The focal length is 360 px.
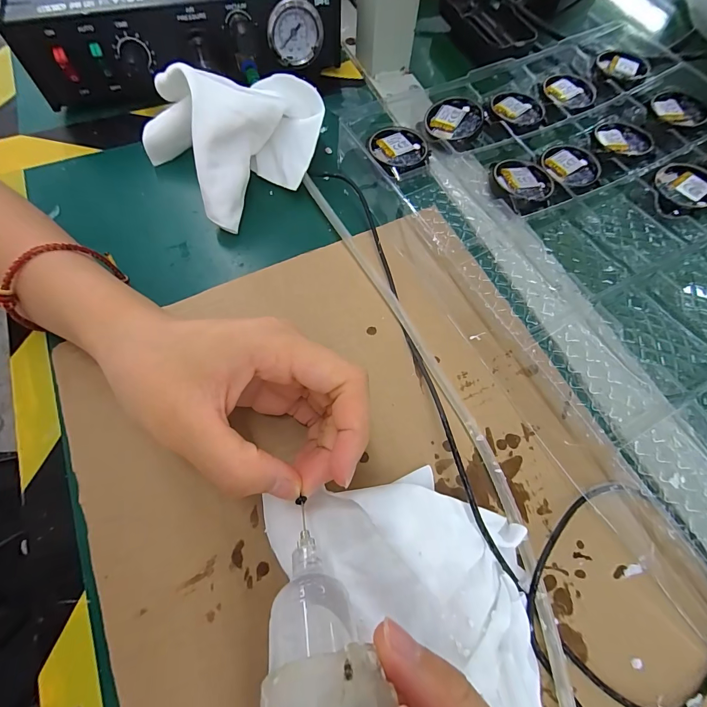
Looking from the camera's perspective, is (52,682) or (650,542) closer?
(52,682)

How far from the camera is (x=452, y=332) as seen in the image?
223mm

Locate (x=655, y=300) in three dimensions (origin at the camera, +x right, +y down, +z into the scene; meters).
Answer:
(0.198, -0.035, 0.237)

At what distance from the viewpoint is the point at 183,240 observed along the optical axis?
0.249 metres

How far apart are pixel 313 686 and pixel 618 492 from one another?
6.93 inches

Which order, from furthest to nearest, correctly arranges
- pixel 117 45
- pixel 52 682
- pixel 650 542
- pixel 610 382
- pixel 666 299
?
pixel 117 45 > pixel 666 299 > pixel 610 382 > pixel 650 542 > pixel 52 682

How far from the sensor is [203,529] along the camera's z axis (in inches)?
6.93

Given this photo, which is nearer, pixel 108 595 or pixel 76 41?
pixel 108 595

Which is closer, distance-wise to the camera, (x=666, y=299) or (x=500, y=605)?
(x=500, y=605)

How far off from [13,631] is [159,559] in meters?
0.133

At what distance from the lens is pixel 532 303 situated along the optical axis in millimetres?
230

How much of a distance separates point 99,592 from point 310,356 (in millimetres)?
147

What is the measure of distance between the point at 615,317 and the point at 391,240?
0.152 m

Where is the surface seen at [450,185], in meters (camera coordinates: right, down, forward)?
(0.074, -0.128, 0.274)

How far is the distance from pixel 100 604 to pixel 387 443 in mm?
151

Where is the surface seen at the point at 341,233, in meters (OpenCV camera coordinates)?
(-0.008, -0.083, 0.249)

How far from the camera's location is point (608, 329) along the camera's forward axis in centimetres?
22.7

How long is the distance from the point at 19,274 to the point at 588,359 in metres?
0.303

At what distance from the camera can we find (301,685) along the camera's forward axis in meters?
0.089

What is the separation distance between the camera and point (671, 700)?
15.5cm

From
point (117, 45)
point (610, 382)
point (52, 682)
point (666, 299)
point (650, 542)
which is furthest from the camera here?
point (117, 45)

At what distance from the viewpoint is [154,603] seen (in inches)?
6.42

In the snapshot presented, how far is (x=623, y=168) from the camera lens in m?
0.282
